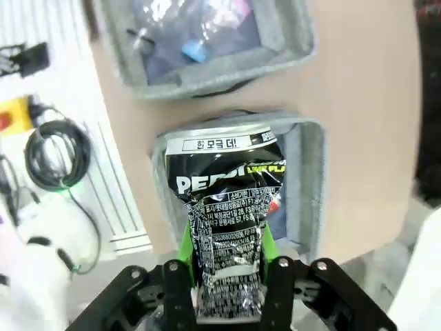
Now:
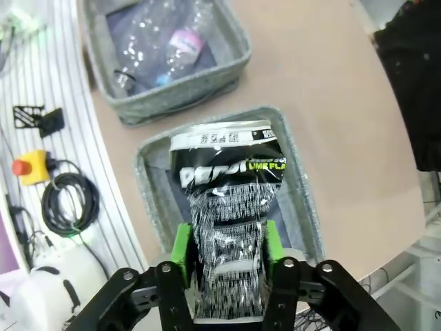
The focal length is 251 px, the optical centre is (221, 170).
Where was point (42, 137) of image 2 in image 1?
[23, 78]
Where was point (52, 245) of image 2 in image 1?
[39, 202]
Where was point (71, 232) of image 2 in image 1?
[59, 187]
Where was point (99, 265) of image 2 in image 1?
[89, 221]
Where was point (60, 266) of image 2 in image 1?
[52, 233]
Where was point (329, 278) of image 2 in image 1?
on the gripper
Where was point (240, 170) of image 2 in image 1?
moved
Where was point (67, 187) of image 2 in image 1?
[54, 137]
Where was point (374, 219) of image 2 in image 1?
[363, 219]
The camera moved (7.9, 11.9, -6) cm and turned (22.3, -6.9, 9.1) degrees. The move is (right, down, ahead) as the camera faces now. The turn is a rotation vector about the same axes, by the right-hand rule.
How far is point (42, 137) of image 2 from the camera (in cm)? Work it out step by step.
In image 1: (23, 78)
Lens distortion: too large to triangulate
Depth ≈ 52.1 cm
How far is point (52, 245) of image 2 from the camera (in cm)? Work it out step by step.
In image 1: (39, 202)
Lens distortion: too large to triangulate
Depth ≈ 48.9 cm
